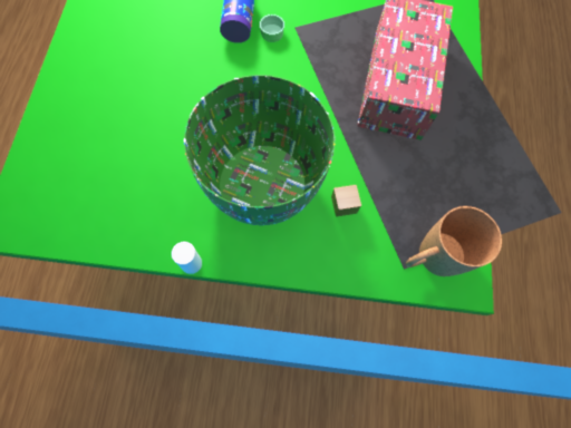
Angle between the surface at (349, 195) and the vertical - 90°
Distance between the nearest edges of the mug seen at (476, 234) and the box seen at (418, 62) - 16.9cm
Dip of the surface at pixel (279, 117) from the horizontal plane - 78°
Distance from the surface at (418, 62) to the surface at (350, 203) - 26.8cm
